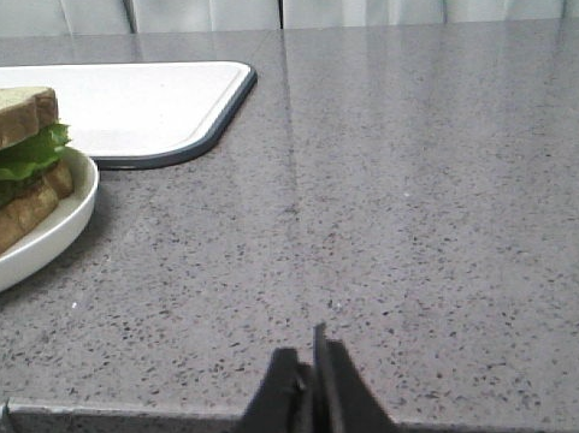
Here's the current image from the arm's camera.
1. depth of the spot at pixel (419,101)
Answer in inches. No need to be exact. Write numbers in words.
Nineteen inches
2. Depth estimate for the spot at pixel (479,340), please. Answer in inches. No need to be exact. Write numbers in words.
Nine inches
3. What distance is the spot at pixel (65,142) from the camera at, in inches? No need to be exact. Write numbers in words.
Thirteen inches
4. Of the spot at pixel (401,334) and the spot at pixel (312,150), which has the smaller depth?
The spot at pixel (401,334)
5. How far does the camera sit from the spot at pixel (19,351), in inches? No need to be exact. Write numbers in words.
Nine inches
6. Say whether the spot at pixel (254,84) is located less than 12 inches from the camera that shot this.
No
